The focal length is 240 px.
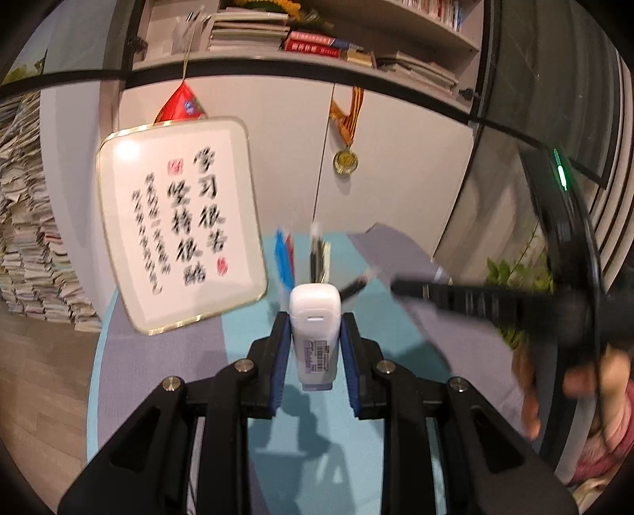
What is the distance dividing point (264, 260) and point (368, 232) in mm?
282

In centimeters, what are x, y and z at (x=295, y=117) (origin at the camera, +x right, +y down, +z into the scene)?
(-5.5, -33.2, 49.9)

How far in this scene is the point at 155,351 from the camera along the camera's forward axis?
22.2 centimetres

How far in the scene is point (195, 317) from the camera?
0.883ft

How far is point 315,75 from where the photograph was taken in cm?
45.8

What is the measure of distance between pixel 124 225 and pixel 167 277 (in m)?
0.081

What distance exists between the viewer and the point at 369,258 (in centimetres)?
44.3

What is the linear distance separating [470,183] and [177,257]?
965mm

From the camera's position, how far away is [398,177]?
0.674m

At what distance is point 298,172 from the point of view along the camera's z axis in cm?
59.0

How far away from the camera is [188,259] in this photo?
0.842ft

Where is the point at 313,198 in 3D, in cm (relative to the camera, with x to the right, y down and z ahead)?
(-1.3, -16.4, 64.6)

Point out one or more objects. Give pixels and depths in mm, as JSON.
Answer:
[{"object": "white correction tape", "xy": [315, 337], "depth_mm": 112}, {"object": "gold-rimmed calligraphy plaque", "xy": [178, 222], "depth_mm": 243}]

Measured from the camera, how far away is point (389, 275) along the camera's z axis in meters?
0.406

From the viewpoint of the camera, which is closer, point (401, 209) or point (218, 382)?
point (218, 382)

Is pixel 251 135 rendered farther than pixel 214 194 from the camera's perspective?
Yes

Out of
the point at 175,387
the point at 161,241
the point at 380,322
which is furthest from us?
the point at 380,322

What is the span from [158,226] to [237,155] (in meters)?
0.128
